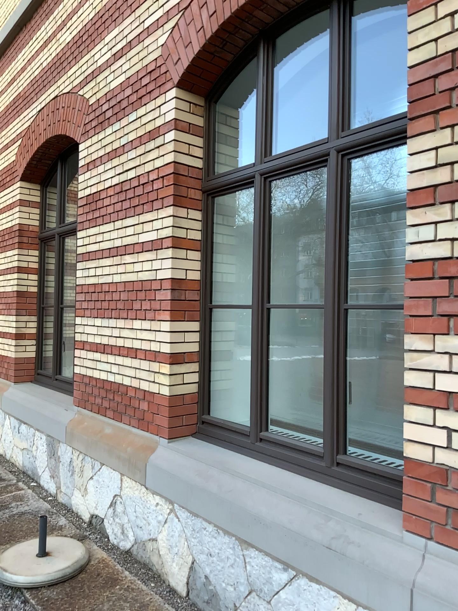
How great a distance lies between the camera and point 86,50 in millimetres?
4594

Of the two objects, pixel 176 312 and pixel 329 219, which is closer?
pixel 329 219

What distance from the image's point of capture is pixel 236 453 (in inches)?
118

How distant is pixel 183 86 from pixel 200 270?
1.24 metres

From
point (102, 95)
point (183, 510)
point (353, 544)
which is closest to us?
point (353, 544)

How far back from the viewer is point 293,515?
2.34m

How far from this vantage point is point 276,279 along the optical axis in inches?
133

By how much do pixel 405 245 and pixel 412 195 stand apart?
200 mm

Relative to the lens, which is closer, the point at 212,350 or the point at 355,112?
the point at 355,112

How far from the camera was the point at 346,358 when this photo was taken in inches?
102

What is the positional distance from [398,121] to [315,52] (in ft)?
3.17

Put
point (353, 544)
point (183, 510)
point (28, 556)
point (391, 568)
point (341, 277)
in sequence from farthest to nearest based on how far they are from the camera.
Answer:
point (28, 556) > point (183, 510) > point (341, 277) > point (353, 544) > point (391, 568)

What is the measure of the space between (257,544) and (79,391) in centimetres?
254

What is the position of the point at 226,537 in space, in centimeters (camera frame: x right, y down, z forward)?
(-1, 127, 270)

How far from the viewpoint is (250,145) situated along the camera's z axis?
12.1 feet

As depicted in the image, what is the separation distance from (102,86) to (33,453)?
343 cm

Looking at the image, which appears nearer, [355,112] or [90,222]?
[355,112]

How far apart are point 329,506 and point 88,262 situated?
3.06m

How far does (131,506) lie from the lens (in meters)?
3.43

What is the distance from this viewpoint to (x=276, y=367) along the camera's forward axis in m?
3.00

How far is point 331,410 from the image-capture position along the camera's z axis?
2562 millimetres

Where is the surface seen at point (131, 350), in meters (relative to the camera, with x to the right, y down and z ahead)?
(-0.71, 0.38, 3.73)

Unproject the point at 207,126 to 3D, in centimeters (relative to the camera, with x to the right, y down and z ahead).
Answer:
(-14, -120, 353)
